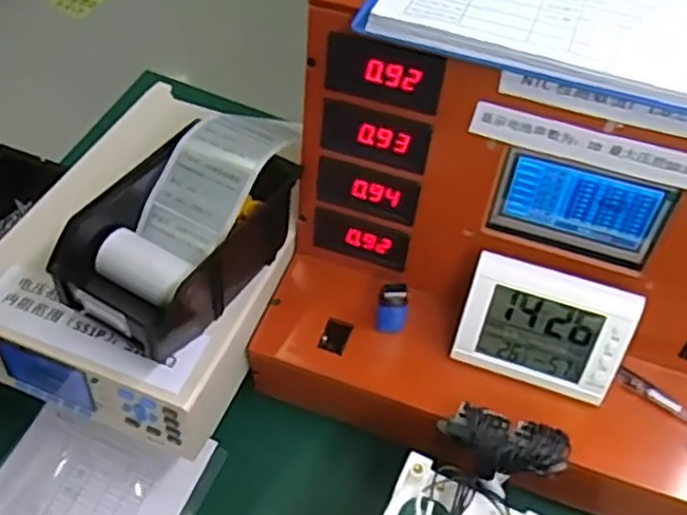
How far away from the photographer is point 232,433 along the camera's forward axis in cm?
61.3

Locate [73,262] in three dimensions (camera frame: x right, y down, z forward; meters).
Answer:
(-0.194, 0.003, 0.513)

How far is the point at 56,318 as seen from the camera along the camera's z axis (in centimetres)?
53.5

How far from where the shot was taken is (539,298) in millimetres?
517

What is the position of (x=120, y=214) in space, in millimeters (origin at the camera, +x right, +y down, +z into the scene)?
(-168, -32, 541)

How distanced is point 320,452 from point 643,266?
28.8 centimetres

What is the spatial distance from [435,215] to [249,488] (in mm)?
265

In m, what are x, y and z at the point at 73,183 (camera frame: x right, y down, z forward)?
(-0.239, -0.066, 0.633)

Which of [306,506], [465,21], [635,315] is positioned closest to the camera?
[465,21]

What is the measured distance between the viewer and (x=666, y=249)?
1.654ft

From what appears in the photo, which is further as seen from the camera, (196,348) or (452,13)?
(196,348)

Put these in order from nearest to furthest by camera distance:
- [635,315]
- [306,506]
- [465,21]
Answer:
[465,21]
[635,315]
[306,506]

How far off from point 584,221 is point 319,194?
19.6 centimetres

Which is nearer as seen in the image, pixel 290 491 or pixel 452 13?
pixel 452 13

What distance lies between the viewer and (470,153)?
503 mm

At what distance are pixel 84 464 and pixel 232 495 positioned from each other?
0.418ft

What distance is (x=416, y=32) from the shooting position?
1.452ft

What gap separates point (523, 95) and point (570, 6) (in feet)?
0.187

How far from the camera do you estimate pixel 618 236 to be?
1.682 ft

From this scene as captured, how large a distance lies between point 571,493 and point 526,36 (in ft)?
1.122

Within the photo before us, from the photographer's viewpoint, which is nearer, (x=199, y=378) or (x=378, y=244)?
(x=199, y=378)

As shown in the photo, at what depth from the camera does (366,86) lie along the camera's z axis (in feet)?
1.630

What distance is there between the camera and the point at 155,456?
0.602 meters
